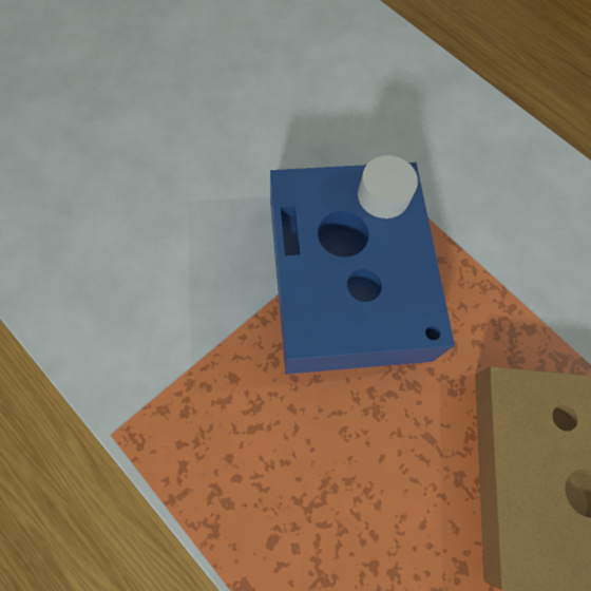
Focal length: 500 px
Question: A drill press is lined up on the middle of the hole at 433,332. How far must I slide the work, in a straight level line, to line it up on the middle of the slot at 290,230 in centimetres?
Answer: roughly 16.5 centimetres

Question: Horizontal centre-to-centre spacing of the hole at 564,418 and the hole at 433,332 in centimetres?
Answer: roughly 14.4 centimetres

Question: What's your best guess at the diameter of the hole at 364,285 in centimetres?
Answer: roughly 3.3 centimetres

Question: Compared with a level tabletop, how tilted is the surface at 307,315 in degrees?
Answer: roughly 0 deg

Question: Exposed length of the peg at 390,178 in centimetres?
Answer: roughly 2.9 centimetres

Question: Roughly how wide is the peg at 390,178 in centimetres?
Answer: roughly 5.2 centimetres

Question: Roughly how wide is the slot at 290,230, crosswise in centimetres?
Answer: roughly 1.5 centimetres

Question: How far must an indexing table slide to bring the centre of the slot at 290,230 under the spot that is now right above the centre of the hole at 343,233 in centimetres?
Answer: roughly 5.2 centimetres

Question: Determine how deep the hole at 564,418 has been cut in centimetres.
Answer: roughly 1.5 centimetres

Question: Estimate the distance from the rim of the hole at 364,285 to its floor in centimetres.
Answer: roughly 2.0 centimetres

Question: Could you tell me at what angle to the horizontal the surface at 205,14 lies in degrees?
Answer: roughly 0 deg

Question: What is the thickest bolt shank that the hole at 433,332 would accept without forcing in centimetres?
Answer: roughly 1.4 centimetres

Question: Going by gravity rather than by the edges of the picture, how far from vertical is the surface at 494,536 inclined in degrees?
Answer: roughly 1 deg

